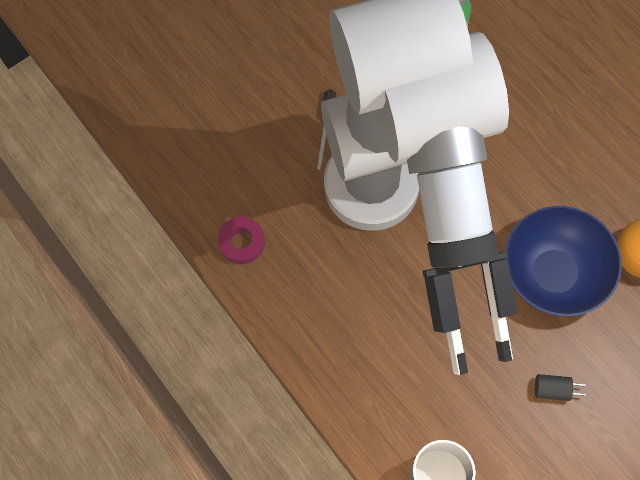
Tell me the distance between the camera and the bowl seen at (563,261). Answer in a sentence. From the lens, the bowl seen at (563,261) is about 4.5 ft away.
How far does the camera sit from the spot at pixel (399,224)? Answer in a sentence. The camera is separated from the spot at pixel (399,224) by 4.6 ft.
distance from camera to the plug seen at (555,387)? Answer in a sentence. The plug seen at (555,387) appears at a camera distance of 4.2 ft.
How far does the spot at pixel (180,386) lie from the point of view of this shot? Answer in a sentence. The spot at pixel (180,386) has a depth from the camera of 6.9 ft.
